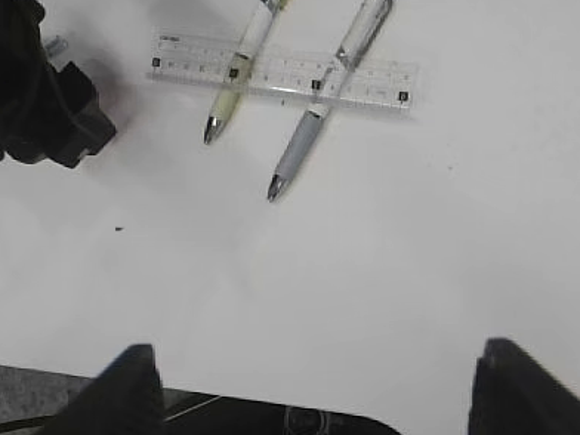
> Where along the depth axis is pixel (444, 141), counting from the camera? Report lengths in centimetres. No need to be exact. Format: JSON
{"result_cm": 39}
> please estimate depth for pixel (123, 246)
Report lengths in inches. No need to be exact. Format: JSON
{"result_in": 17}
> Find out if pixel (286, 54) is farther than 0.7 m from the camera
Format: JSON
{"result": false}
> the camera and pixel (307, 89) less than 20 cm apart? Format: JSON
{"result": false}
